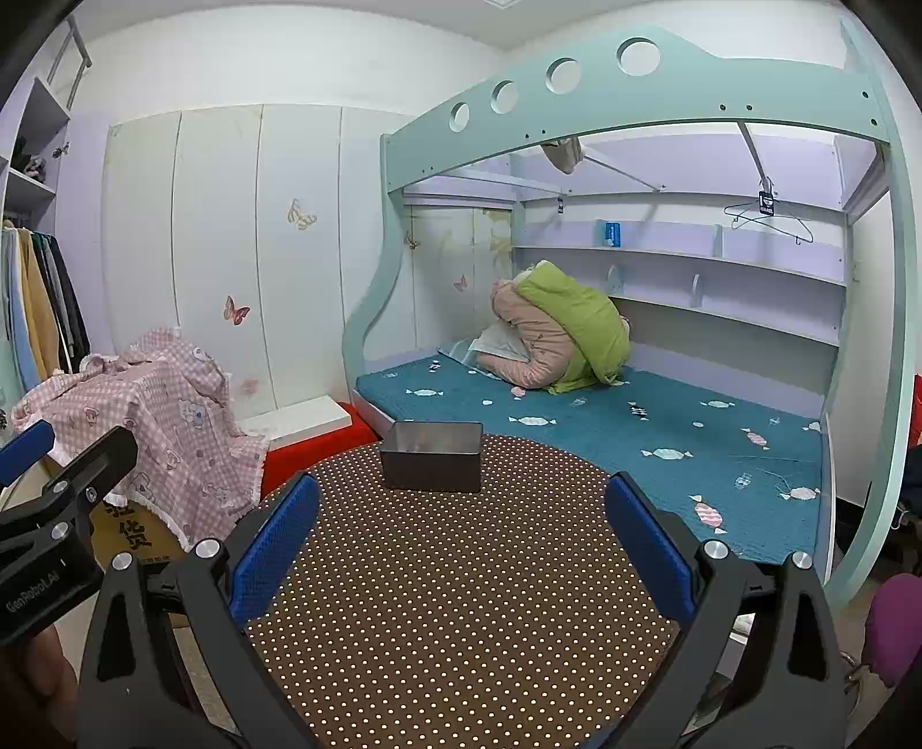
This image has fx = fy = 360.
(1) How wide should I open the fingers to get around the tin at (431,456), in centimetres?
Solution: 14.4 centimetres
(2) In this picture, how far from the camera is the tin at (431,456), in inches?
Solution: 18.9 inches
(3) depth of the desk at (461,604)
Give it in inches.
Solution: 12.3 inches
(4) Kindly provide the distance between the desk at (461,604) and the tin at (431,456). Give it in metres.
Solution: 0.214 metres
